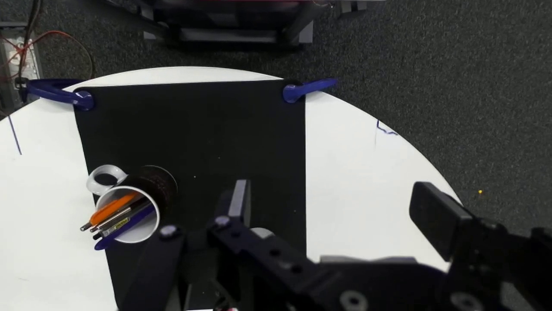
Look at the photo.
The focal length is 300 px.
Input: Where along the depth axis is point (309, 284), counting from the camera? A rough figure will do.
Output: 77 mm
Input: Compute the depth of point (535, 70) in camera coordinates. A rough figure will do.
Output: 1213 mm
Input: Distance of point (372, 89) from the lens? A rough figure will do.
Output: 1199 mm
